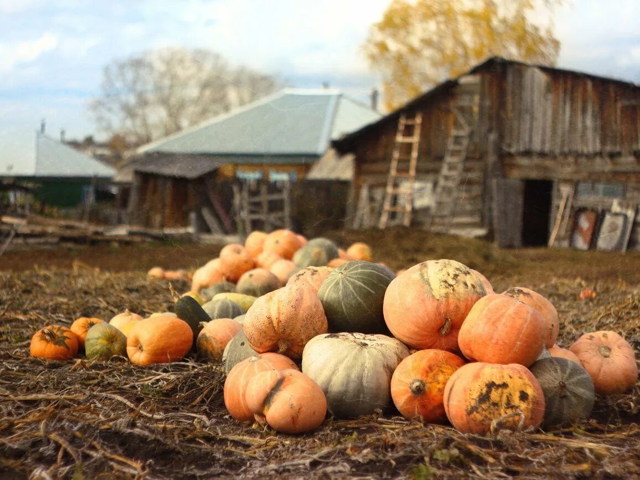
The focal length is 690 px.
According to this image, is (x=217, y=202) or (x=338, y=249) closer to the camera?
(x=338, y=249)

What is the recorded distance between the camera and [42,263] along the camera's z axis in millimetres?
15465

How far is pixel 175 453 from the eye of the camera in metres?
3.44

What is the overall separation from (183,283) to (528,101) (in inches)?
559

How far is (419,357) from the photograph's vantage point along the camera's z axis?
4.04 metres

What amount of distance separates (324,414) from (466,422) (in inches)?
31.0

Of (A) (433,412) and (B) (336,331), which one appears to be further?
(B) (336,331)

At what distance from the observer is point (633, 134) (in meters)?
18.7

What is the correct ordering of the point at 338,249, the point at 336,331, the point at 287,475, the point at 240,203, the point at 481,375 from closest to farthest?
the point at 287,475 < the point at 481,375 < the point at 336,331 < the point at 338,249 < the point at 240,203

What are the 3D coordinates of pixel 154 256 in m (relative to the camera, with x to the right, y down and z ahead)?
(-4.23, 0.43, 17.50)

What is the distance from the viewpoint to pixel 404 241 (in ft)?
56.8

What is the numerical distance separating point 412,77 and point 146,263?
73.9 ft

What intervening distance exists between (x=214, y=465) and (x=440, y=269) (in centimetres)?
183

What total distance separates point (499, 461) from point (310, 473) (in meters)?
0.88

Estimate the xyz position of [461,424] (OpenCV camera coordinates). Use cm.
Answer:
(75, 99, 368)

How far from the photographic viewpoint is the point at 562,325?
21.5ft

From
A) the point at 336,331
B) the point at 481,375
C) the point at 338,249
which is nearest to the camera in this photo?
the point at 481,375

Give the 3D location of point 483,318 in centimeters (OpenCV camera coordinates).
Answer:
(93, 44, 390)

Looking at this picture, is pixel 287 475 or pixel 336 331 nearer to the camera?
pixel 287 475

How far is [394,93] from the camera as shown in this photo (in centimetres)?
3687

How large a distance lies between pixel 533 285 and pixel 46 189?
32.1 meters

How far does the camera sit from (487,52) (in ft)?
105

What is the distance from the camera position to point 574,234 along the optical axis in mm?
19926
